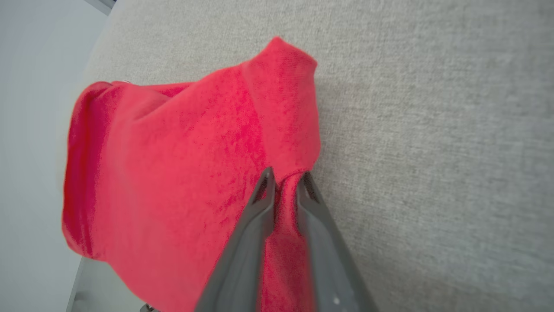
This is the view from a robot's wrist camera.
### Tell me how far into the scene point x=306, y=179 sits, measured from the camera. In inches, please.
about 3.7 in

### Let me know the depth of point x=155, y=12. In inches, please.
about 10.4 in

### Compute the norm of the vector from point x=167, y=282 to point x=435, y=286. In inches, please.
about 5.5 in

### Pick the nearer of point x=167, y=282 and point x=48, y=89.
point x=167, y=282

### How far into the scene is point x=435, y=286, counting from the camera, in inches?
about 3.3 in

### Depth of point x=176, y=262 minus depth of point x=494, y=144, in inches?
about 1.7 in

